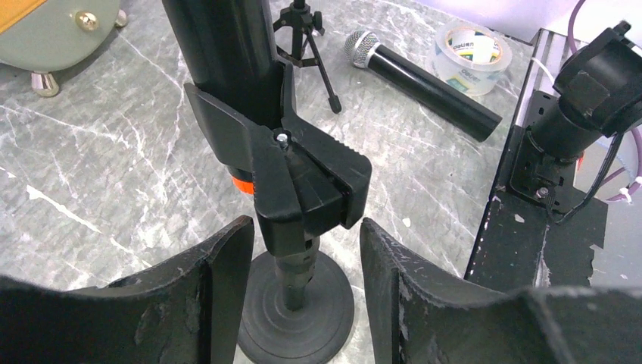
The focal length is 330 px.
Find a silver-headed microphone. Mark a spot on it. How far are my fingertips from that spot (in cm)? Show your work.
Where the fingertips would meet: at (306, 222), depth ≈ 14.9 cm
Silver-headed microphone: at (424, 80), depth ≈ 42.8 cm
Ahead = object depth - fingertip depth = 42.8 - 14.9 = 27.9 cm
Right of the fingertips ≈ 14.3 cm
Down from the fingertips ≈ -15.4 cm
Straight-line distance = √(ahead² + right² + down²) = √(27.9² + 14.3² + (-15.4)²) = 34.9 cm
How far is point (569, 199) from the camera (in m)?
0.377
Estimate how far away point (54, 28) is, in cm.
36.2
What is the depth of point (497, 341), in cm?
4.1
